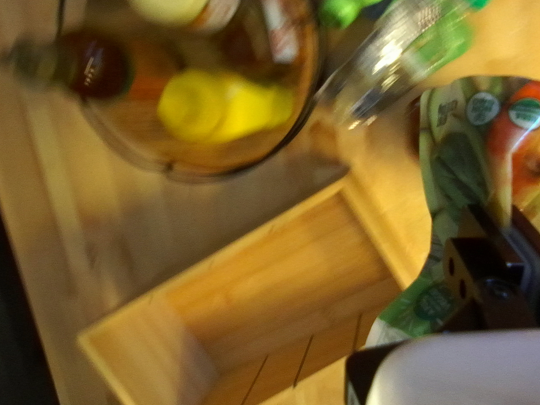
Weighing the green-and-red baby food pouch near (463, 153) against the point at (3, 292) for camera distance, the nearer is the green-and-red baby food pouch near (463, 153).
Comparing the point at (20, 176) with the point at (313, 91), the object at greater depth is the point at (20, 176).
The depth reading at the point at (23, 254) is 0.567 m.
